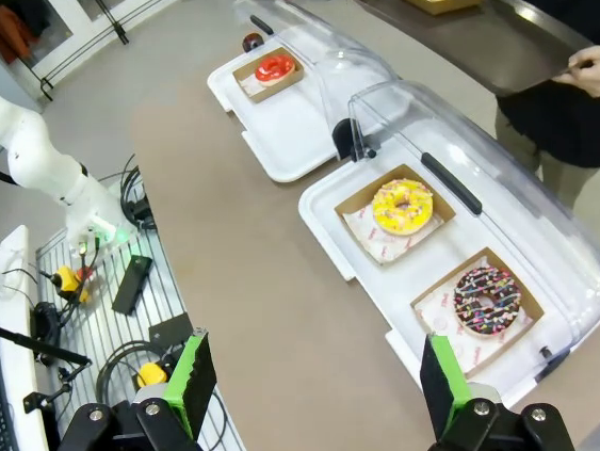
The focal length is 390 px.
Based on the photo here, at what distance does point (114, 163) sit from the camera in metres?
2.273

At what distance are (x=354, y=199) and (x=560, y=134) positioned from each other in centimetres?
46.0

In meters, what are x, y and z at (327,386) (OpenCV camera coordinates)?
(0.039, 0.224, 0.508)

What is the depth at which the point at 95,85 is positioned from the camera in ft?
9.805

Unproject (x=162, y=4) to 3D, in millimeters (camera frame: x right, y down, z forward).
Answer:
(-1434, -2321, 3432)

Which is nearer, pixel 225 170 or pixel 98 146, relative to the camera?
pixel 225 170

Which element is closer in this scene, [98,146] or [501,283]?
[501,283]

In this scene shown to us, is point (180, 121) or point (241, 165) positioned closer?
point (241, 165)

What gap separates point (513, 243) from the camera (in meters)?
0.354

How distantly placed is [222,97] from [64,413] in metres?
0.853

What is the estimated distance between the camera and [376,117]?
49.1 centimetres

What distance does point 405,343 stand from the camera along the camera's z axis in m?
0.484

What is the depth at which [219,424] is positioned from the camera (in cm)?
65.7

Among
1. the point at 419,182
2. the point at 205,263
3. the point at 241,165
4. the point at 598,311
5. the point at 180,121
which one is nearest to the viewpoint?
the point at 598,311

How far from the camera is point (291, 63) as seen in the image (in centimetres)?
84.1

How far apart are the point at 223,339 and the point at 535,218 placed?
18.73 inches

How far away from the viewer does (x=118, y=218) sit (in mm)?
956

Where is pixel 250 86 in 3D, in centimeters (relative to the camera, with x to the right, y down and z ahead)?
(-11.6, -32.9, 87.6)

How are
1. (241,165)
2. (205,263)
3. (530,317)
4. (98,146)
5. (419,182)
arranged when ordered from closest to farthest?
(530,317), (419,182), (205,263), (241,165), (98,146)

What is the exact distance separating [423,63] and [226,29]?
1.587 metres

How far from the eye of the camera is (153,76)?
8.852 feet

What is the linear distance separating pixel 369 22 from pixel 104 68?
242.2 cm

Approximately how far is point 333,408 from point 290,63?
0.719 metres
